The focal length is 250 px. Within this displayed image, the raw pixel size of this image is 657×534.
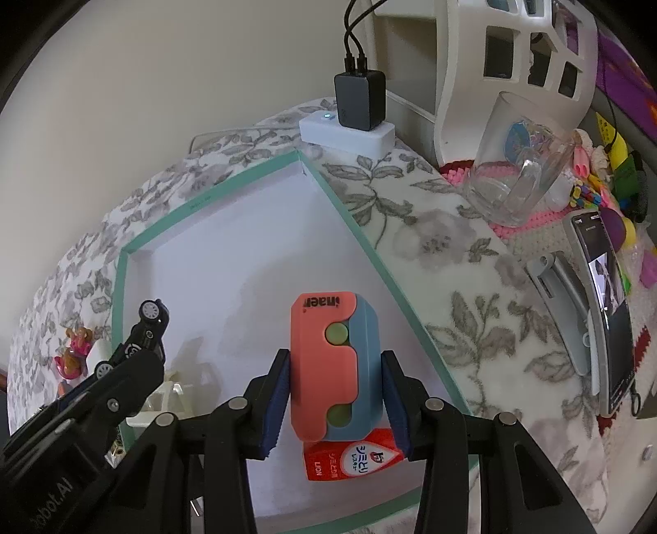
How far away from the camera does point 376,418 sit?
102 millimetres

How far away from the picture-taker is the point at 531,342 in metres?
0.143

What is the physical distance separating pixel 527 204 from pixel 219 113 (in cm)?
47.4

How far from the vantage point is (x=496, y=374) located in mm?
139

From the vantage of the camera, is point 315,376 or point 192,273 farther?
point 192,273

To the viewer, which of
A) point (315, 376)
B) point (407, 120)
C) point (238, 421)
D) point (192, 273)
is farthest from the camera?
point (407, 120)

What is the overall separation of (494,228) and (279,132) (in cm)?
31.5

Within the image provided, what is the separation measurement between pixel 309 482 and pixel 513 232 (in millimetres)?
273

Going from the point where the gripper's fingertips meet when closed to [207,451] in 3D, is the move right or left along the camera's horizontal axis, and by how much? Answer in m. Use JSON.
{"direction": "left", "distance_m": 0.036}

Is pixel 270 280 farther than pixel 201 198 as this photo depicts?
No

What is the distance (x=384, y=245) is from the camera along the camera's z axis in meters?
0.198

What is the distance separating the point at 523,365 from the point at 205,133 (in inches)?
21.26

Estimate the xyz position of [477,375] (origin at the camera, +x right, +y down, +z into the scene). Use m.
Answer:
(0.096, 0.057, 0.141)

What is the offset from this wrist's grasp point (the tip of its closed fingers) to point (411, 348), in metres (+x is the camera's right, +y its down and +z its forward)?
(0.049, 0.001, 0.026)

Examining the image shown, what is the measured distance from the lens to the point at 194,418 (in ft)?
0.236

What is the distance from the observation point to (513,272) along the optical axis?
171 mm

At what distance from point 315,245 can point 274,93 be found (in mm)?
356

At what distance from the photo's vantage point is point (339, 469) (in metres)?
0.104

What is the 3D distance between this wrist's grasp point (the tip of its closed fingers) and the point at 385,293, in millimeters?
68

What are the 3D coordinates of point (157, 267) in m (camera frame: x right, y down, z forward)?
(-0.190, -0.024, 0.226)

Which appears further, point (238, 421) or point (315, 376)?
point (315, 376)

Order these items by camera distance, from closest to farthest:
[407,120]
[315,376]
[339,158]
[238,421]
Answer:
1. [238,421]
2. [315,376]
3. [339,158]
4. [407,120]

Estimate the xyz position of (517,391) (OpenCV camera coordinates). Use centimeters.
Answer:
(12.7, 7.0, 13.0)

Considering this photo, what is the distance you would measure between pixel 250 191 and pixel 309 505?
28.2cm

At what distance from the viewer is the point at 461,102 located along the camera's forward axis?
182 mm

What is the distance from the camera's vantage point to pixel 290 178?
0.820ft

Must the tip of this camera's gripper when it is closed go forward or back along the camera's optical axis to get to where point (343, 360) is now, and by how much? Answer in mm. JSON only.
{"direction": "back", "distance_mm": 22}
